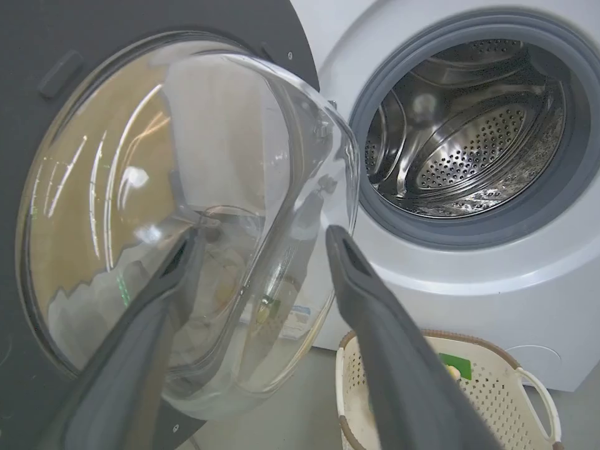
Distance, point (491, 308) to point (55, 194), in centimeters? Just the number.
63.6
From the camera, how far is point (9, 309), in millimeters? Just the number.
147
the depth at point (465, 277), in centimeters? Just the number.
55.3
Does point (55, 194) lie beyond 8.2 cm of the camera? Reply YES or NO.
YES.
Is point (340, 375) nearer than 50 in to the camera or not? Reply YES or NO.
YES.
